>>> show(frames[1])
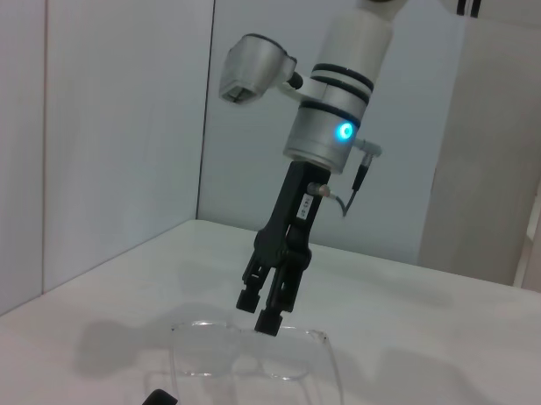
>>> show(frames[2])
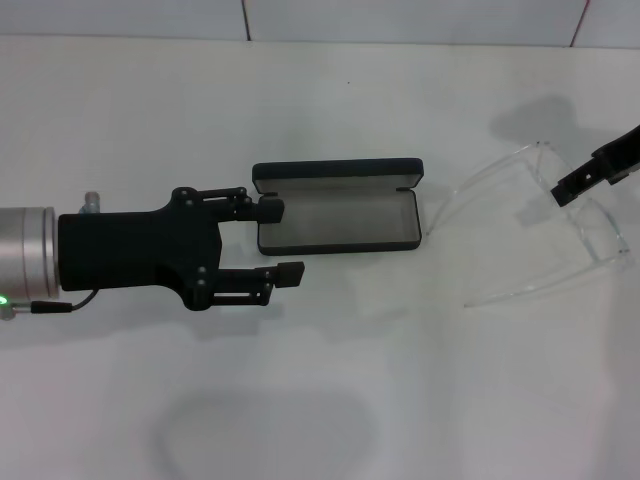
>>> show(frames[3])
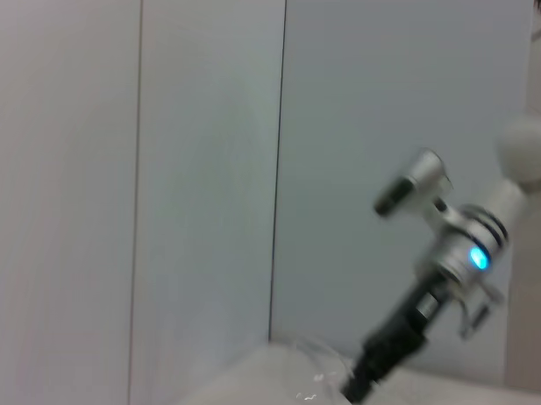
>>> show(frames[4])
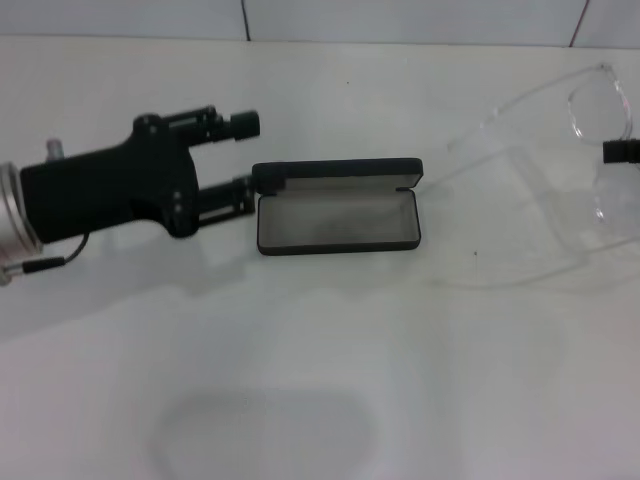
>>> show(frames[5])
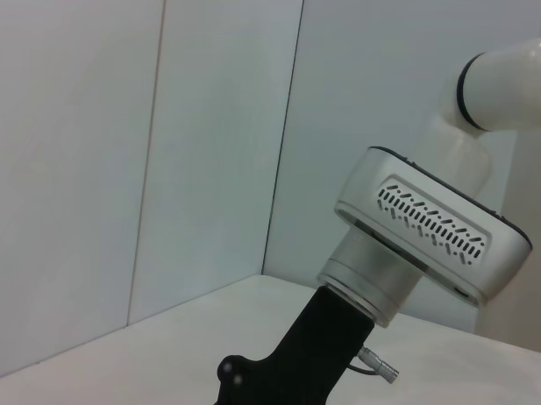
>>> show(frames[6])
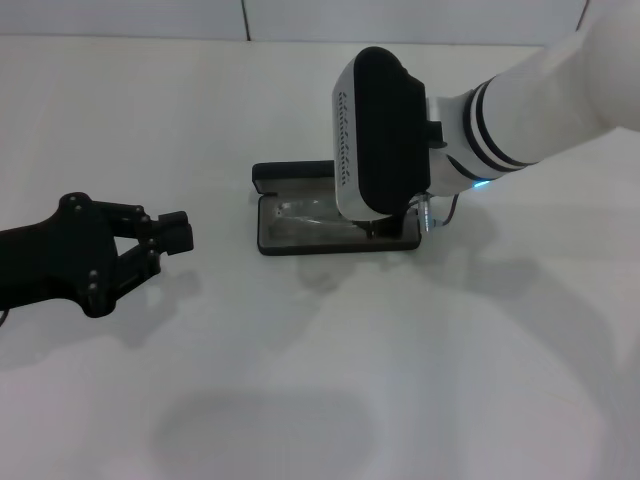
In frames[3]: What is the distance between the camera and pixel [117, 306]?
It's about 0.588 m away.
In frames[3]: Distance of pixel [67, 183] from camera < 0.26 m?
No.
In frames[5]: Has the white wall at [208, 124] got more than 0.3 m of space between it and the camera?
Yes.
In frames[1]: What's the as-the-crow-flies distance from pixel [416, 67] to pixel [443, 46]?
Estimated: 0.048 m.
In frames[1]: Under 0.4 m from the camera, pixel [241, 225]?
No.
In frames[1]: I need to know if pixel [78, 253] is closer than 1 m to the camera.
Yes.
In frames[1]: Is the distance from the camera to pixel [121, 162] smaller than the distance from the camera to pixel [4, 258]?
No.
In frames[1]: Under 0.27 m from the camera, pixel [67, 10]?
No.
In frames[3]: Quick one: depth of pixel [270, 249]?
Approximately 0.960 m.
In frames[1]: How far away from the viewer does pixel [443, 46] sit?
It's roughly 0.814 m from the lens.
